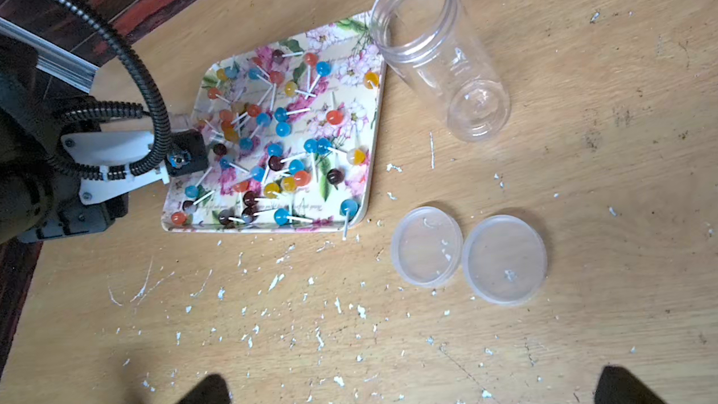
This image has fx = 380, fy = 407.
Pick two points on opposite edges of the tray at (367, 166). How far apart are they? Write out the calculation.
True span ≈ 21.5 cm
Edges: (262, 234), (288, 37)
Span in pixels = √((288 - 262)² + (234 - 37)²) = 199 px
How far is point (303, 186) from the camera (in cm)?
37.2
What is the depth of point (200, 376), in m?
0.364
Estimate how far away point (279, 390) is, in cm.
31.5
